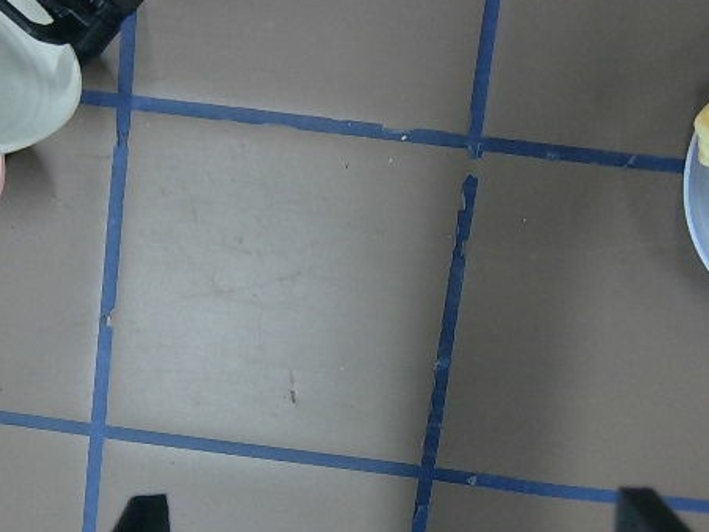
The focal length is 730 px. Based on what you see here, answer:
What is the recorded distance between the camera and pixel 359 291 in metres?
0.517

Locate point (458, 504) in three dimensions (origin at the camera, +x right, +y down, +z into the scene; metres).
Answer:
(0.076, 0.175, 0.543)

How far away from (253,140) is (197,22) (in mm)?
87

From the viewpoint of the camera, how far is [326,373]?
1.731ft

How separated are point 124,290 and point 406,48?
0.853 feet

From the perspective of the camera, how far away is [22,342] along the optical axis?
52.6 cm

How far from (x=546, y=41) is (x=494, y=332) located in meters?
0.202

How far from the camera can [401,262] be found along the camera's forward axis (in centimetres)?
51.3

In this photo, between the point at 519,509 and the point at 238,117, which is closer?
the point at 238,117

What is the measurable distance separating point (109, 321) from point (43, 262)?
6.3 cm

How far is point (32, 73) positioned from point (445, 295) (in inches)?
12.30

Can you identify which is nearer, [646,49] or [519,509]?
[646,49]

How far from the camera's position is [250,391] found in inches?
20.89

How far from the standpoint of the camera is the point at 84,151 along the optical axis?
0.502 metres

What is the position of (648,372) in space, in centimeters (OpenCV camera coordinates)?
(20.7, 7.5, 52.5)

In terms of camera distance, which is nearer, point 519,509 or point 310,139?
point 310,139

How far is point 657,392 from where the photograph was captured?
1.729ft

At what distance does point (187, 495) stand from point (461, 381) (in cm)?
22.0

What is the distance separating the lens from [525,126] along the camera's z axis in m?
0.496

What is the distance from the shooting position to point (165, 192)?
1.661ft

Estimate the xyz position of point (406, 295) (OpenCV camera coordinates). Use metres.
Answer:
(0.036, 0.020, 0.517)
